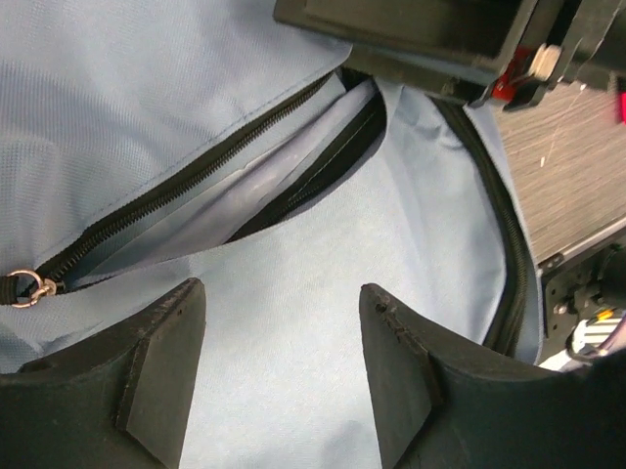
Query: What's the distance between the black zipper at 197,176 and the surface at 382,270? Tell me briefly.
Result: Close to 122 millimetres.
Query: what depth is the black zipper at 197,176 at
Answer in a sentence.
Result: I'd estimate 176 millimetres.
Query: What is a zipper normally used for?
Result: A zipper is used to open and close things such as bags, pouches and clothing.
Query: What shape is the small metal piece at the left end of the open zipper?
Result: It is a round ring.
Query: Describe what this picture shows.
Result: A gripper's two dark fingers are in front of a pale blue-grey fabric item with an open black zipper, with a dark mechanical device above it and a brown surface to the right.
